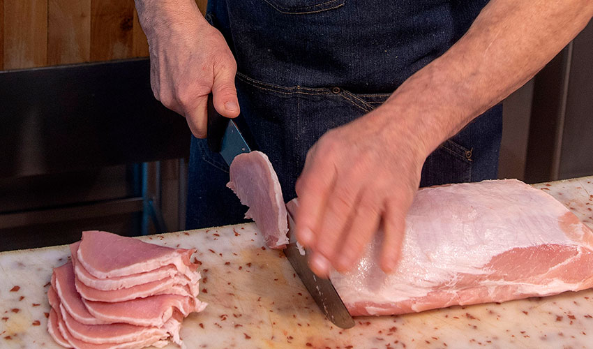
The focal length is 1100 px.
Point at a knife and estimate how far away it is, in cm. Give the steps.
Location: (314, 285)
Opposite edges: (209, 96), (345, 327)
Size in the image = sqrt((345 - 209)^2 + (327 - 96)^2) = 268 px
True size: about 26.2 cm
Depth = focal length * true size / size in the image = 1100 * 26.2 / 268 = 107.5 cm
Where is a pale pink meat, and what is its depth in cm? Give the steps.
Location: (139, 290)
Opposite edges: (79, 293), (197, 286)
Size in the image = sqrt((197 - 79)^2 + (293 - 286)^2) = 118 px
True size: about 10.7 cm
Depth = focal length * true size / size in the image = 1100 * 10.7 / 118 = 99.7 cm
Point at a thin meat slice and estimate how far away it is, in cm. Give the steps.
Location: (123, 308)
Opposite edges: (58, 294), (201, 310)
Size in the image = sqrt((201 - 58)^2 + (310 - 294)^2) = 144 px
True size: about 12.9 cm
Depth = focal length * true size / size in the image = 1100 * 12.9 / 144 = 98.5 cm
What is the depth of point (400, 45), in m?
1.197
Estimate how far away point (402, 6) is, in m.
1.174
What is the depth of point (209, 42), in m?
1.182
